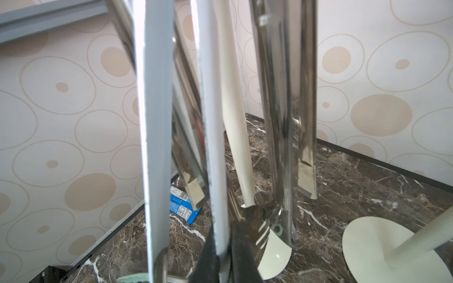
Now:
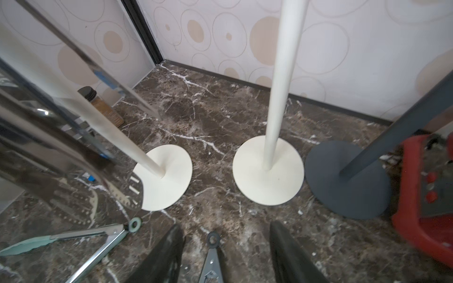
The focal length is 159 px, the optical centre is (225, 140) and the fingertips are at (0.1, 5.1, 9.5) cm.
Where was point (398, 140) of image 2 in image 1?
out of view
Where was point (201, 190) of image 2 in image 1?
[306, 270]
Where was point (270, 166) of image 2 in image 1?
[399, 266]
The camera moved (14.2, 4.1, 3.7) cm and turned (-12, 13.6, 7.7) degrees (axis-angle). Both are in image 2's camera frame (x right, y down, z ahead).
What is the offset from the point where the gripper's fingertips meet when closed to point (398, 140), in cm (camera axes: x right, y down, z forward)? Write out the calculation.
Same point in image 1: out of view, so can't triangulate
Depth ≈ 18.4 cm
Right of the camera ≈ 20.2 cm
Down from the camera ≈ 0.1 cm
From the fingertips = (right, down, depth) - fingertips = (20.2, 0.1, 18.4) - (0.1, 5.1, 9.5) = (20.1, -5.0, 8.9) cm
Between the fingers? no
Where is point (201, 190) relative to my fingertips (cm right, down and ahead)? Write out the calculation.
Same point in image 1: (306, 270)
Lens distortion: small
Corrected for the turn = (306, 270) rotated by (12, -13.6, -7.7) degrees = (267, 207)
Parallax in x = 267 - 201 = 66 px
Pixels from centre = 267 - 225 = 42 px
Depth = (focal length * move right - pixels from centre * move ahead) / parallax = (159 * 14.2 - 42 * 3.7) / 66 = (2257.8 - 155.4) / 66 = 2102.4 / 66 = 31.9 cm
Right of the camera ≈ -4.7 cm
Down from the camera ≈ 9.5 cm
From the fingertips = (right, down, depth) - fingertips = (-4.7, 9.5, 31.9) - (0.1, 5.1, 9.5) = (-4.8, 4.4, 22.4) cm
Between the fingers? no
